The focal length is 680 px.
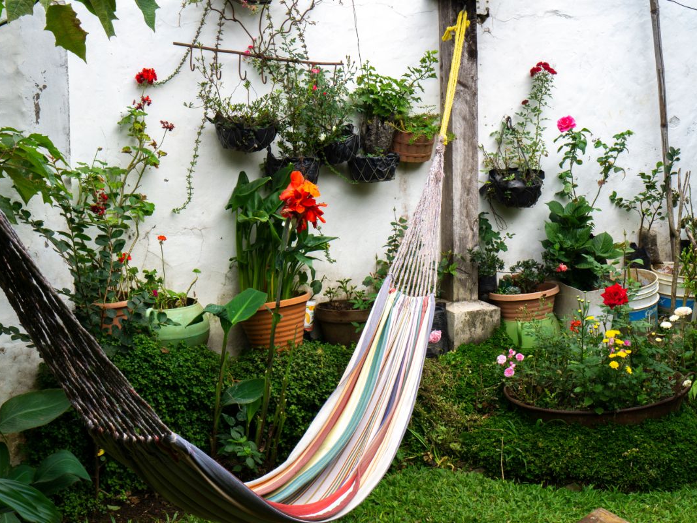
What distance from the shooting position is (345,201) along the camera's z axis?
11.2ft

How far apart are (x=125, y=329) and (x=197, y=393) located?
0.35 m

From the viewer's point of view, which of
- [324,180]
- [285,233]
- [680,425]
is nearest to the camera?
[285,233]

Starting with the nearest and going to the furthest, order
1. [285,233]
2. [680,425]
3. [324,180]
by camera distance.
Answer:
[285,233], [680,425], [324,180]

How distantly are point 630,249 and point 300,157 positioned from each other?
204 cm

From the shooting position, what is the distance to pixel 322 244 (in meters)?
2.96

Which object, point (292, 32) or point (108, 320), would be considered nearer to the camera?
point (108, 320)

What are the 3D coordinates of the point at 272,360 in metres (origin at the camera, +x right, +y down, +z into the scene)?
(-0.30, 0.39, 2.64)

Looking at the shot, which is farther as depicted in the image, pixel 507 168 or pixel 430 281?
pixel 507 168

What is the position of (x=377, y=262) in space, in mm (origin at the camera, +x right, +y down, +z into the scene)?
(151, 5, 3492)

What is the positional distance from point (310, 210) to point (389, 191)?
1.35 m

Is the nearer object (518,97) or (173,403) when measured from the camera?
(173,403)

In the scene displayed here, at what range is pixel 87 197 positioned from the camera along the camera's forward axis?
267 cm

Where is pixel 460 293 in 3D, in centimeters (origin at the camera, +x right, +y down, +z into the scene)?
(59, 17, 357)

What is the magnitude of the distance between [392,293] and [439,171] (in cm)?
63

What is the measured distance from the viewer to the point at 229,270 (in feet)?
10.4

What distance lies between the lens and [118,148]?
9.35 ft

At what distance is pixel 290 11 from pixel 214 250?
1.17 meters

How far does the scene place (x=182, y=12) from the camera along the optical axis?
295cm

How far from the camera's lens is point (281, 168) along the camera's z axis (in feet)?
10.1

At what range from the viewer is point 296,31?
3.21 metres

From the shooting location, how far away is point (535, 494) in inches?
97.9

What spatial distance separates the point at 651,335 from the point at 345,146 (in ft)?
5.41
